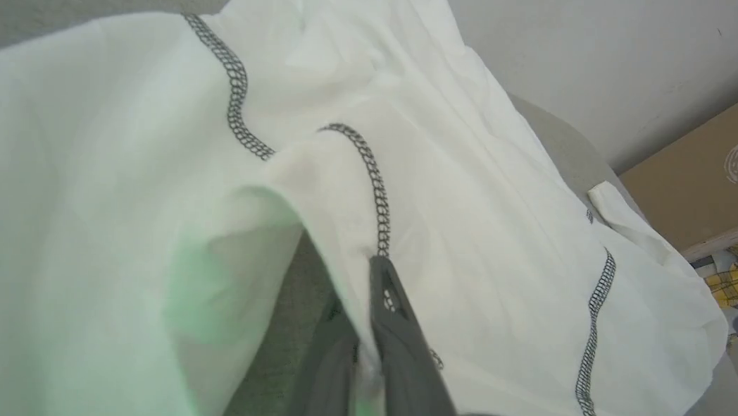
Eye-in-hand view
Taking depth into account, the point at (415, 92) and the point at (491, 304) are 13.4 cm apart.
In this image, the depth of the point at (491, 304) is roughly 17.6 cm.
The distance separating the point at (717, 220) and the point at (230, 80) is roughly 91.7 cm.
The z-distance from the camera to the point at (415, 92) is 22.1 cm.
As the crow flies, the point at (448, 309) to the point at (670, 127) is 103.9 cm.
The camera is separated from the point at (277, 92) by 16.5 cm.
